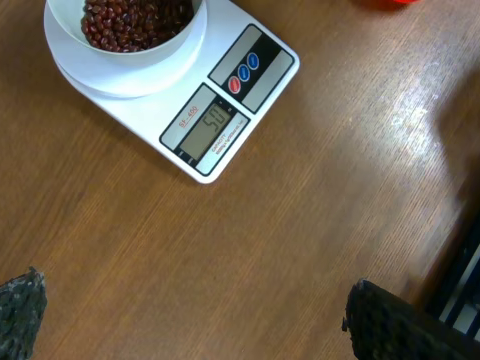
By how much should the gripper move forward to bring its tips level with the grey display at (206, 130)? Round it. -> About 8 in
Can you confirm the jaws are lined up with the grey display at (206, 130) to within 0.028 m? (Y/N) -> Y
